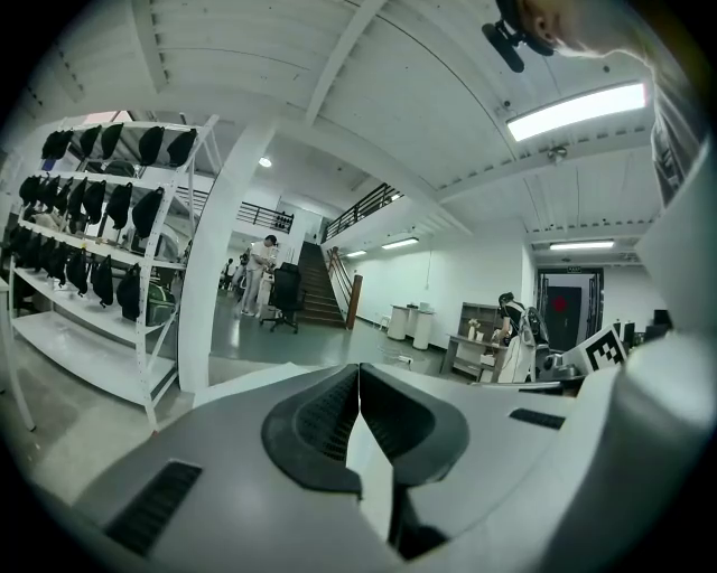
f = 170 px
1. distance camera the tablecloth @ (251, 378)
approximately 56 cm
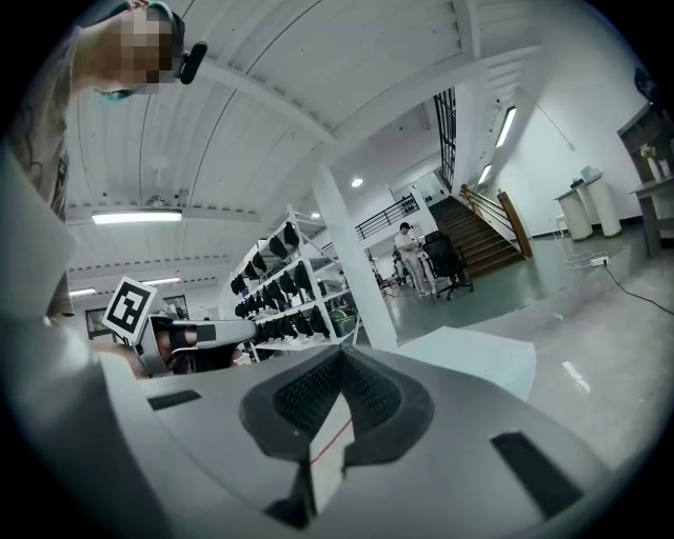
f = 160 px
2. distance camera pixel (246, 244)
approximately 329 cm
